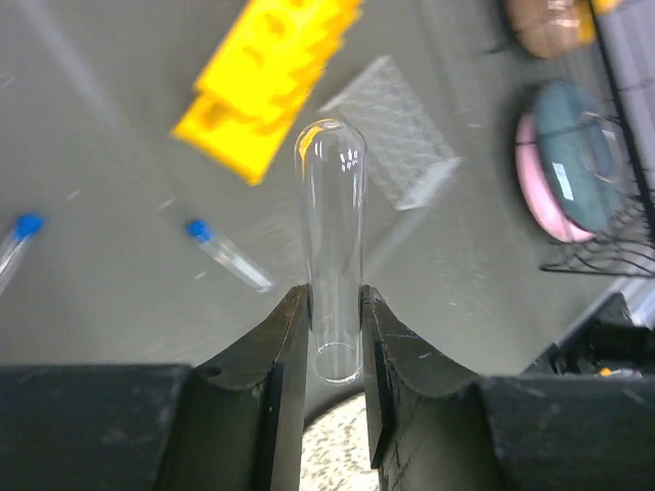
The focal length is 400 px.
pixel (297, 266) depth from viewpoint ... 36.5 cm.
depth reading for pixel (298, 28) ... 27.8 cm.
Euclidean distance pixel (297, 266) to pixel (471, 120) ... 29.5 cm.
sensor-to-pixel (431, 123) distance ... 45.8 cm.
